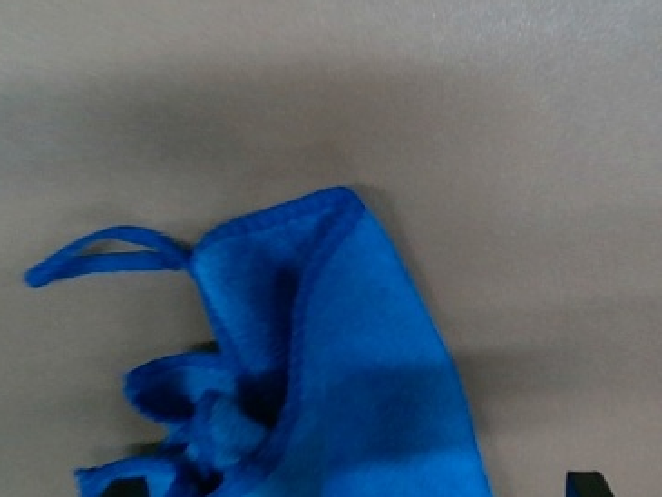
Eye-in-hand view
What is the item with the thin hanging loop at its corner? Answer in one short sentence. It looks like a blue cloth or towel.
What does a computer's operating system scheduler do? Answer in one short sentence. It decides which process or thread runs on the processor and when.
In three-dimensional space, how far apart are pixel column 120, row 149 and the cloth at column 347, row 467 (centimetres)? About 11.5 cm.
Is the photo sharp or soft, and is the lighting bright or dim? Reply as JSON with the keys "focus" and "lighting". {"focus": "soft", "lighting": "dim"}
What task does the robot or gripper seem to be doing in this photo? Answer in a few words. Probably handling or folding a cloth
